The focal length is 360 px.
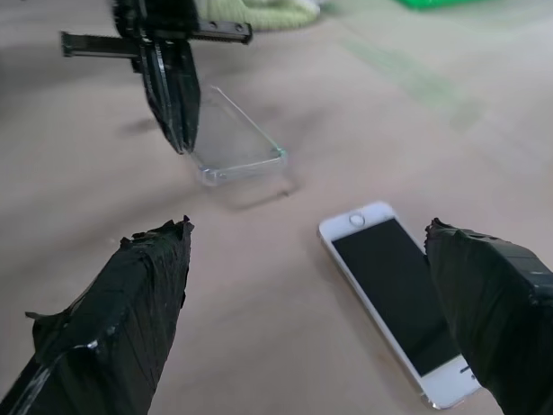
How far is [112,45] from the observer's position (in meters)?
0.211

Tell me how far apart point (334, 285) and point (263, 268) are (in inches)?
1.60

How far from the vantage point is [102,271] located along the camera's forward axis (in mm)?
68

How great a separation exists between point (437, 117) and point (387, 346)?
19.8cm

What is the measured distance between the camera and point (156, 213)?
0.708 feet

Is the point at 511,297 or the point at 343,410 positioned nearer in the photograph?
the point at 511,297

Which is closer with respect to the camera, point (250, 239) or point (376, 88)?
point (250, 239)

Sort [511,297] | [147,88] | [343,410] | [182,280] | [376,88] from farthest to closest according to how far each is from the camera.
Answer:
[376,88] > [147,88] > [343,410] > [182,280] > [511,297]

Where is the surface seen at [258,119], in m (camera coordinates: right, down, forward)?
(-0.014, -0.068, 0.273)

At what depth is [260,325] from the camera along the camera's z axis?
0.178 meters

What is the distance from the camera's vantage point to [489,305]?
70 millimetres

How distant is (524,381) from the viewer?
62 millimetres

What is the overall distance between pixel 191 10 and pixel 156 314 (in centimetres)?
19.6

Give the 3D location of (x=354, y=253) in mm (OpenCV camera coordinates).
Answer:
(45, 27, 206)

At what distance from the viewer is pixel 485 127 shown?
0.938 ft

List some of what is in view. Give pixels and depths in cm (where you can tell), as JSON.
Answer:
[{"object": "case", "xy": [231, 146], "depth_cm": 25.4}, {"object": "phone", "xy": [399, 297]}]

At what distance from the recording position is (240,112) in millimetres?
277

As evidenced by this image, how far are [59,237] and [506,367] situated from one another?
219 millimetres
